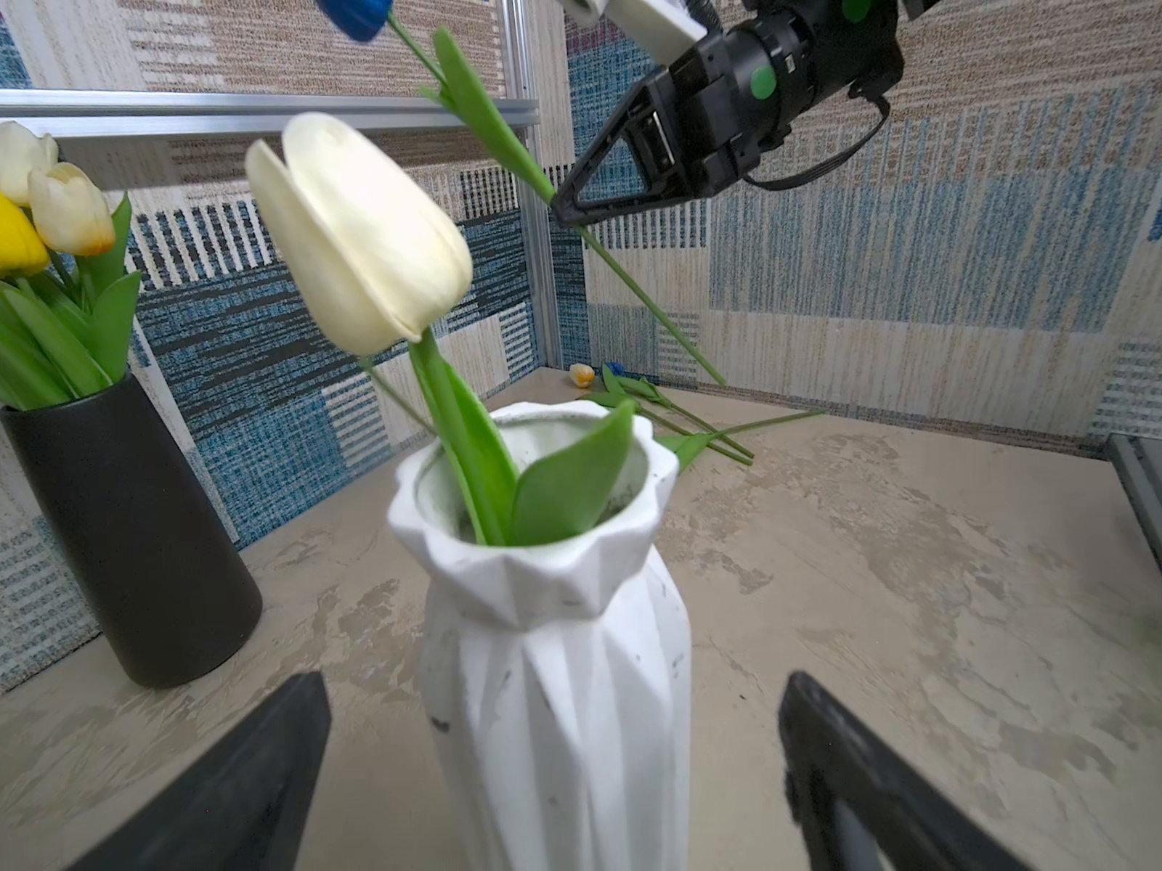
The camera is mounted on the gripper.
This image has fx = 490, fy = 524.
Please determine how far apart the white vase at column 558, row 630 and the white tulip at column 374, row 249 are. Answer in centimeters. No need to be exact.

around 8 centimeters

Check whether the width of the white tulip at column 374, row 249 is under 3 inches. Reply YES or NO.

YES

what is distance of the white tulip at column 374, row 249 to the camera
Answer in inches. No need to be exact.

around 4 inches

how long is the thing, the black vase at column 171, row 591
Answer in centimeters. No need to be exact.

around 21 centimeters

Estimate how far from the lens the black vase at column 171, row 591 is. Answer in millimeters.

around 354 millimeters

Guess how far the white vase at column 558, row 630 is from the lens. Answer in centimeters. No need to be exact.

around 11 centimeters

